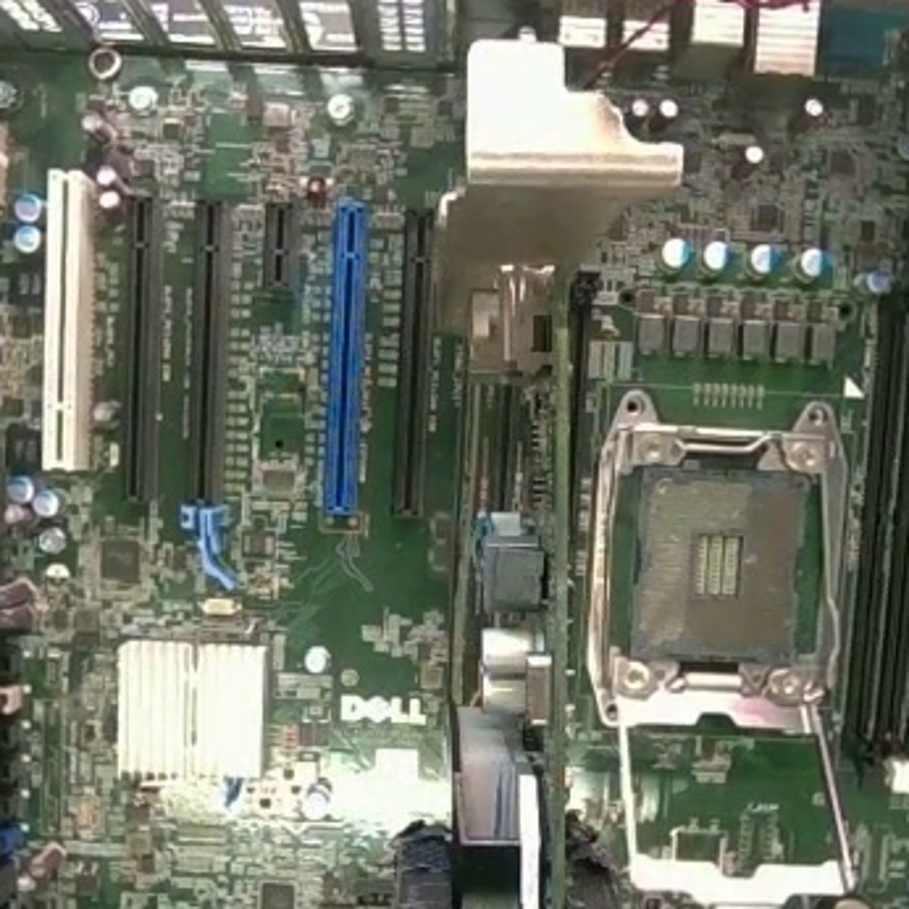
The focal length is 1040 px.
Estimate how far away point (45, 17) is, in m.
0.280
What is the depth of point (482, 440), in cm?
31.1
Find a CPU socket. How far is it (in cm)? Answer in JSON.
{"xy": [715, 608], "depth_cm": 31.8}
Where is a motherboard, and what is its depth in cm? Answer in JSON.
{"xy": [306, 521], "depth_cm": 31.6}
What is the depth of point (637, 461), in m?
0.311
